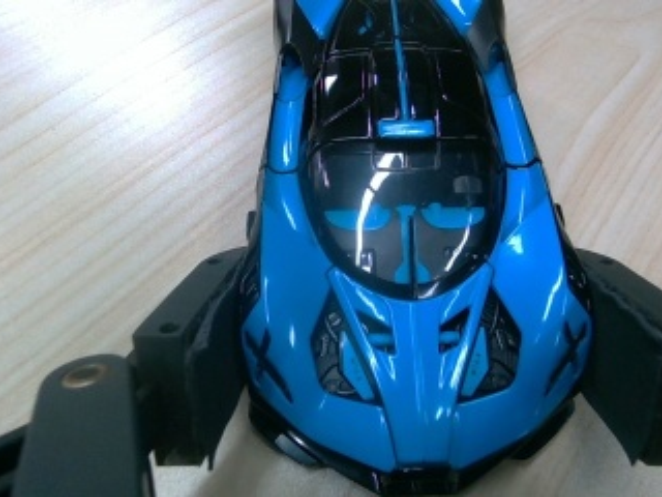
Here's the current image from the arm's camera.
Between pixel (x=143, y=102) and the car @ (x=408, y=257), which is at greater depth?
pixel (x=143, y=102)
